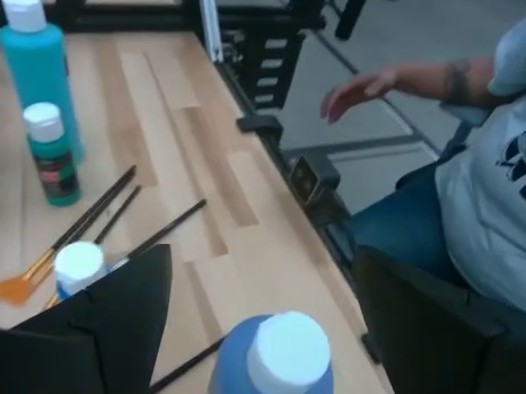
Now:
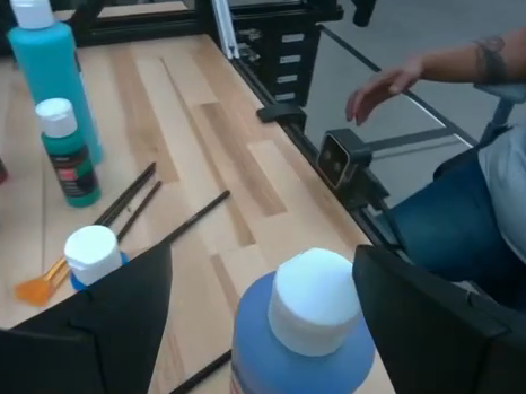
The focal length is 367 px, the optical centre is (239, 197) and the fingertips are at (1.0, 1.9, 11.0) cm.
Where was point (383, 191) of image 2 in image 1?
[346, 213]
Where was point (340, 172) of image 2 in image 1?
[310, 190]
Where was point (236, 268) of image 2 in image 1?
[209, 276]
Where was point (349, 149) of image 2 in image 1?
[319, 173]
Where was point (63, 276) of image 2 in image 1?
[43, 275]
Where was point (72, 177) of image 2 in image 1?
[55, 180]
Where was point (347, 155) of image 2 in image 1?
[317, 178]
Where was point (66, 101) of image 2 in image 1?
[53, 105]
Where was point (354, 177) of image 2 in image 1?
[322, 197]
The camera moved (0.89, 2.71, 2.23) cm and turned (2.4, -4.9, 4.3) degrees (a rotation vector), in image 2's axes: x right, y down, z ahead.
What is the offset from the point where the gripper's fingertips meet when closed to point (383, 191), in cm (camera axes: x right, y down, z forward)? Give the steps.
Match in image 1: (346, 213)
Lens distortion: small
With the camera's turn undone = (346, 213) rotated by (-2.4, 4.9, -4.3) degrees = (383, 220)
Parallax in y = 220 - 191 = 29 px
Pixels from centre = 220 - 197 = 23 px
Depth = (focal length * move down - pixels from centre * move ahead) / parallax = (367 * 2.71 - 23 * 2.23) / 29 = (994.57 - 51.29) / 29 = 943.28 / 29 = 32.5 cm
Right of the camera = (x - centre x) * depth / focal length = (383 - 239) * 32.5 / 367 = 12.8 cm
Down from the camera = (y - centre y) * depth / focal length = (191 - 197) * 32.5 / 367 = -0.5 cm
Offset = (right, down, depth) - fingertips = (12.8, -0.5, 32.5) - (1.0, 1.9, 11.0) = (11.8, -2.4, 21.5) cm
Between the fingers? no
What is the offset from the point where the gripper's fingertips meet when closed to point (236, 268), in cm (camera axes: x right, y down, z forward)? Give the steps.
Match in image 1: (209, 276)
Lens distortion: small
With the camera's turn undone = (209, 276) rotated by (-2.4, 4.9, -4.3) degrees = (247, 293)
Parallax in y = 293 - 268 = 25 px
Pixels from centre = 293 - 197 = 96 px
Depth = (focal length * move down - pixels from centre * move ahead) / parallax = (367 * 2.71 - 96 * 2.23) / 25 = (994.57 - 214.08) / 25 = 780.49 / 25 = 31.2 cm
Right of the camera = (x - centre x) * depth / focal length = (236 - 239) * 31.2 / 367 = -0.3 cm
Down from the camera = (y - centre y) * depth / focal length = (268 - 197) * 31.2 / 367 = 6.0 cm
Offset = (right, down, depth) - fingertips = (-0.3, 6.0, 31.2) - (1.0, 1.9, 11.0) = (-1.3, 4.1, 20.2) cm
Between the fingers? no
